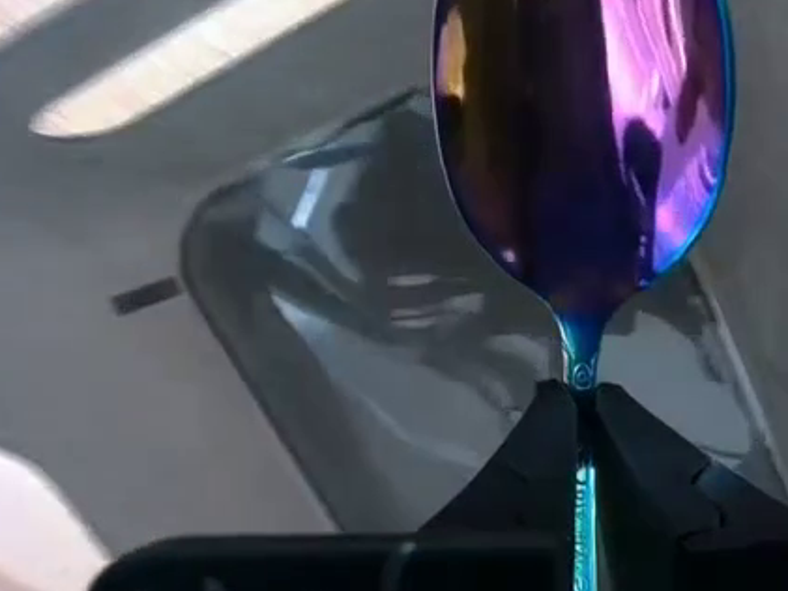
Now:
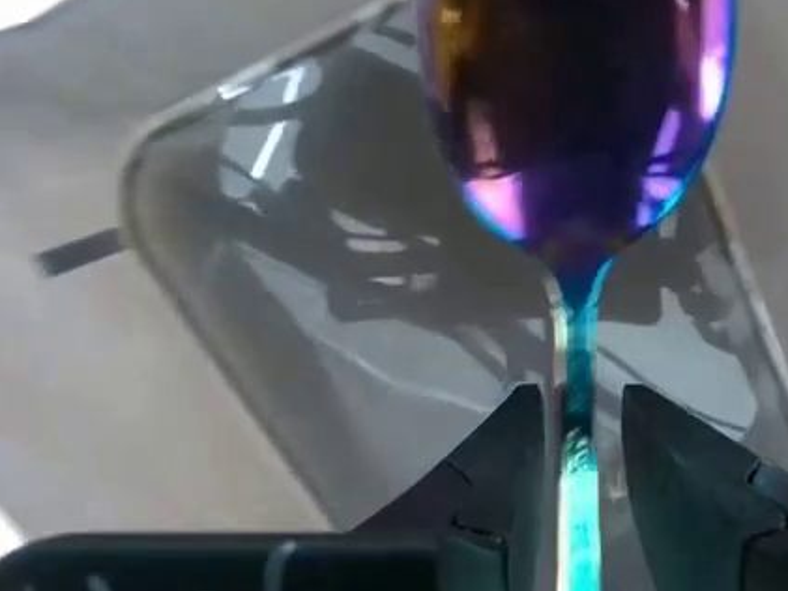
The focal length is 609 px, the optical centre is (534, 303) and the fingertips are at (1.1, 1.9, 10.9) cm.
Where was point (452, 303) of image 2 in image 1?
[464, 345]
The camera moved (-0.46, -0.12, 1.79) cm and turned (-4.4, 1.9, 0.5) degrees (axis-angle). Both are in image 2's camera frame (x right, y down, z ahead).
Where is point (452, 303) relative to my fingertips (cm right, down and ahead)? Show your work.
Same point in image 1: (464, 345)
Lens distortion: small
Corrected for the turn = (464, 345) rotated by (4.4, -1.9, -0.5) degrees = (444, 299)
Parallax in x = 444 - 452 = -8 px, too small to triangulate
Depth ≈ 14.9 cm
Right of the camera = (x - centre x) × depth / focal length = (452 - 534) × 14.9 / 609 = -2.0 cm
Down from the camera = (y - centre y) × depth / focal length = (303 - 303) × 14.9 / 609 = 0.0 cm
From the fingertips = (right, down, depth) - fingertips = (-2.0, 0.0, 14.9) - (1.1, 1.9, 10.9) = (-3.1, -1.9, 4.0) cm
Between the fingers? no
